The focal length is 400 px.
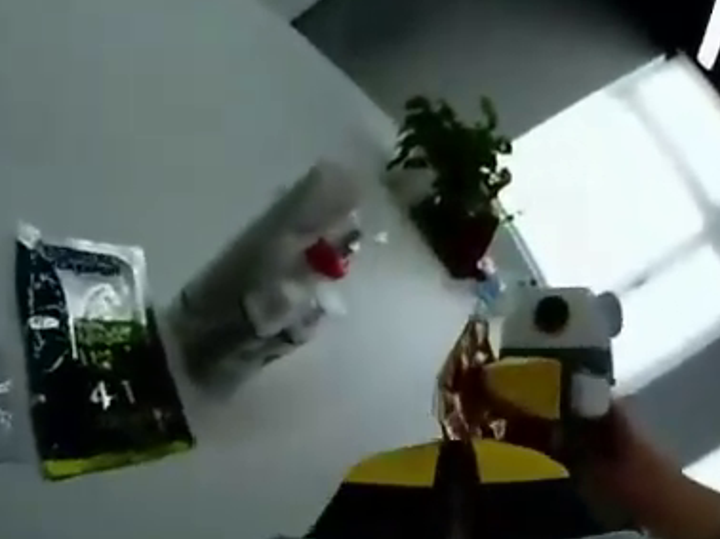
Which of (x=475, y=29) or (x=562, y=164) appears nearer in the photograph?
(x=562, y=164)

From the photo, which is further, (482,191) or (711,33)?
(711,33)

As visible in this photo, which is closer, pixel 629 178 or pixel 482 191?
pixel 482 191

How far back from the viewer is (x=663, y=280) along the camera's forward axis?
74.02 inches

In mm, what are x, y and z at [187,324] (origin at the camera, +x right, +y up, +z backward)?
(-135, -42, -291)

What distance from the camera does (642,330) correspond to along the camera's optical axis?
1.922 meters

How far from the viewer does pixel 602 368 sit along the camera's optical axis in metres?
0.223

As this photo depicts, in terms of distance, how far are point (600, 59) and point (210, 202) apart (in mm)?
2873

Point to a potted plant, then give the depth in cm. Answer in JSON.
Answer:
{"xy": [452, 183], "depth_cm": 101.5}

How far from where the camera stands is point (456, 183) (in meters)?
1.014

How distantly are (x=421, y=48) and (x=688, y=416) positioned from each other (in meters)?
3.214

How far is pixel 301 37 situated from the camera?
114.5cm

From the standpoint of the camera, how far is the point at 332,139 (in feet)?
2.875

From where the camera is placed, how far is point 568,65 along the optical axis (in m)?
2.281

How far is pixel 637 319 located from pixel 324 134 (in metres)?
2.101

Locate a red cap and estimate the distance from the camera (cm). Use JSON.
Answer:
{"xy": [332, 258], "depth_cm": 29.6}

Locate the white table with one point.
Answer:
[58, 86]

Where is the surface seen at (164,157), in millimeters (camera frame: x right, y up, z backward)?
(-213, 114, -383)

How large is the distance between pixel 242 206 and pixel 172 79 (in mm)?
206

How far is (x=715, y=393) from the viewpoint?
1.615 metres
